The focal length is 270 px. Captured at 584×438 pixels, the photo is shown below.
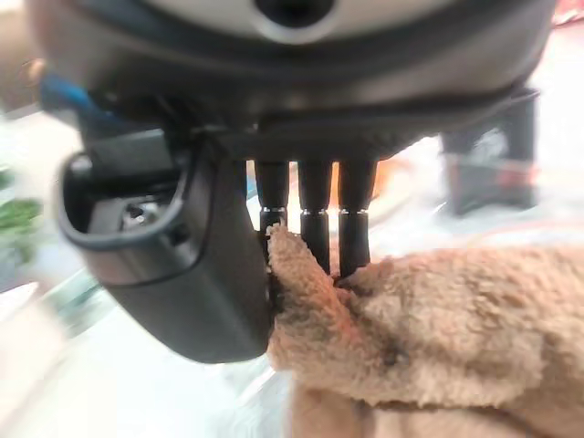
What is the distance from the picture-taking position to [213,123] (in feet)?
0.196

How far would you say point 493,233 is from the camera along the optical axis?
217mm

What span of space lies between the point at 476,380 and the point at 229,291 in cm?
8.6

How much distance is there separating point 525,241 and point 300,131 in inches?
8.49

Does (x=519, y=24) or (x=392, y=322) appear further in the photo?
(x=392, y=322)

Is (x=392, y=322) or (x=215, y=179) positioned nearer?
(x=215, y=179)

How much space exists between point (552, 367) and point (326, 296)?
73 millimetres

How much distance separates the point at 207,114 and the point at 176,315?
46 millimetres

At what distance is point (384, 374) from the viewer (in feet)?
0.302

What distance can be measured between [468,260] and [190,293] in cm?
8.5

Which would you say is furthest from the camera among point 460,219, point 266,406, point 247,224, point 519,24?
point 460,219

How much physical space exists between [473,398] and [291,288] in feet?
0.231

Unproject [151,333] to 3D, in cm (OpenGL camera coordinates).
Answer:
(-3.7, -2.7, -7.1)

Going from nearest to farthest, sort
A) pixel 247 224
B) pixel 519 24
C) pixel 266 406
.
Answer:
pixel 519 24 < pixel 247 224 < pixel 266 406

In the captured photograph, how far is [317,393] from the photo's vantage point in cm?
9.7

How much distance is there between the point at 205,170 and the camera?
6.1cm

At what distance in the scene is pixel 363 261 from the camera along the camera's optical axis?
0.121 meters

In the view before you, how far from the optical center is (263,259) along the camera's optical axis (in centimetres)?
8.7

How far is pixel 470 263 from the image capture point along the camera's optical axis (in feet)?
0.292

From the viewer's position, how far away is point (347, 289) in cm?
10.3

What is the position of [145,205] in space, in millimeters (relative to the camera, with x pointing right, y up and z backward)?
(-29, 5, -55)

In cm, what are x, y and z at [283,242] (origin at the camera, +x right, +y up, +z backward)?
(-0.3, -0.5, -9.9)
